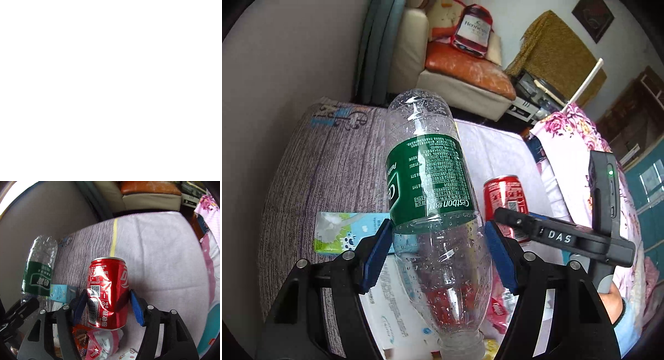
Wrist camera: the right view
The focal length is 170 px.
how far behind the spot at pixel 297,214, depth-wise, is the sofa at 465,83, in mm? No need to be exact.

692

Report the depth value at the spot at pixel 353,184. Give it in mm. No need to be exact.

231

Seen from the camera, which is farther off, the spot at pixel 576,180 or the wood-patterned table at 319,172?

spot at pixel 576,180

Distance between the spot at pixel 552,137 and the wood-patterned table at 319,172 please
Give it in mm. No need to be exact.

838

How far away does the spot at pixel 548,183 sit from the point where this was shot, in mm? No need to be exact.

637

What depth does the camera see the spot at pixel 509,48 at, in mm? No need to be exact.

1119

